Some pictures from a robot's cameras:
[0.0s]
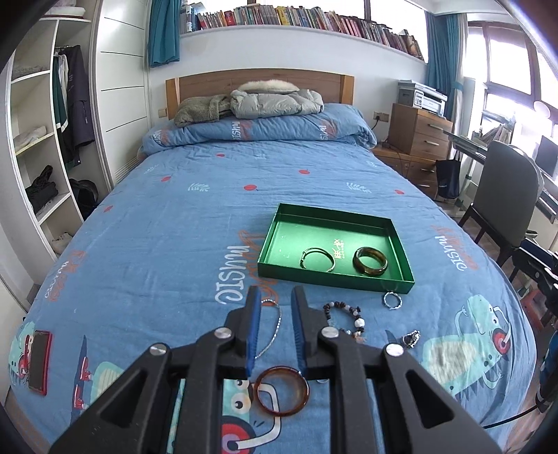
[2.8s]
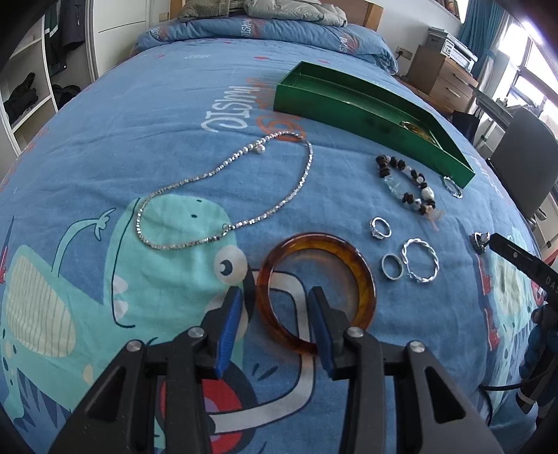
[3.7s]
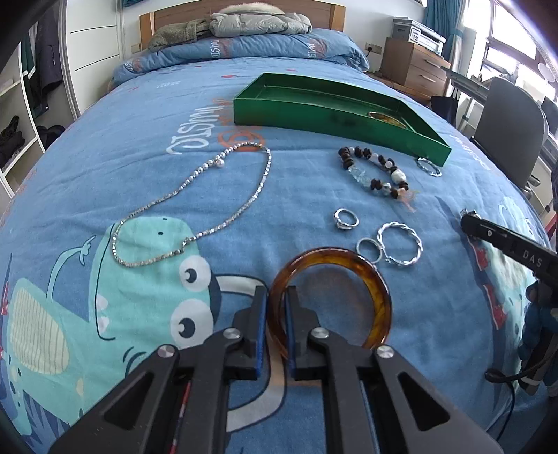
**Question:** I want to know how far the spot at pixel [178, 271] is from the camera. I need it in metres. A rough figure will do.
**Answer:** 0.13 m.

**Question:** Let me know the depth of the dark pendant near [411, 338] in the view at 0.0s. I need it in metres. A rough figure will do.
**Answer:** 0.27 m.

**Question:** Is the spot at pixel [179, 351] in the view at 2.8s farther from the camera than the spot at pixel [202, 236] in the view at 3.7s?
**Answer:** No.

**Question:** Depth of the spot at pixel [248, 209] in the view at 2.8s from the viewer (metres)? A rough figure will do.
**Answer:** 0.15 m.

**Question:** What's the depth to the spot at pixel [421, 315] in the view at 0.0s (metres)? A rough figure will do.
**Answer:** 0.31 m.

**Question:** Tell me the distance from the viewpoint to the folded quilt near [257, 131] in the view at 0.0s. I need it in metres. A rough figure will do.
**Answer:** 1.18 m.

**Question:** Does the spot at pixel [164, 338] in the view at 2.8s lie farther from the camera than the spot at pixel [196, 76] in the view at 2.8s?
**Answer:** No.

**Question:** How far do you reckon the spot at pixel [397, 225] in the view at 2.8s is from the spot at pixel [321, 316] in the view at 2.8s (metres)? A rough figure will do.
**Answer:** 0.12 m.

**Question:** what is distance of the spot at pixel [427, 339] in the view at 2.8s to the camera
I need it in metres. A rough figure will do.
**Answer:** 0.12 m.

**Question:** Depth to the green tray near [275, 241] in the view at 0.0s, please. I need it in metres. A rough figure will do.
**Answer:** 0.47 m.

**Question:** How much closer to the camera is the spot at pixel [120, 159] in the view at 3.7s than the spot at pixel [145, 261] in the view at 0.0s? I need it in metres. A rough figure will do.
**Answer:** 0.22 m.

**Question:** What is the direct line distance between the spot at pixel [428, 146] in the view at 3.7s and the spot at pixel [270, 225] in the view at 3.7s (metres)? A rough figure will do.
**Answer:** 0.24 m.

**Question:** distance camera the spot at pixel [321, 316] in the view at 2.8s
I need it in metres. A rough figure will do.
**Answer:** 0.09 m.

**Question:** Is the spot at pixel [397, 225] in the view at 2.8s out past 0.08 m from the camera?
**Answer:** Yes.

